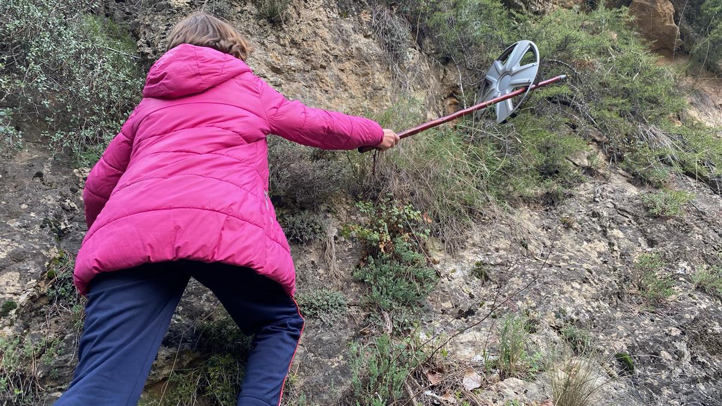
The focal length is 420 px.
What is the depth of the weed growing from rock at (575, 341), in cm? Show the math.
Endpoints: (566, 324), (587, 352)
Actual size ≈ 22.4 cm
Size in the image = √((587 − 566)² + (352 − 324)²) = 35 px
Depth = focal length × actual size ÷ size in the image = 420 × 22.4 ÷ 35 = 268.8 cm
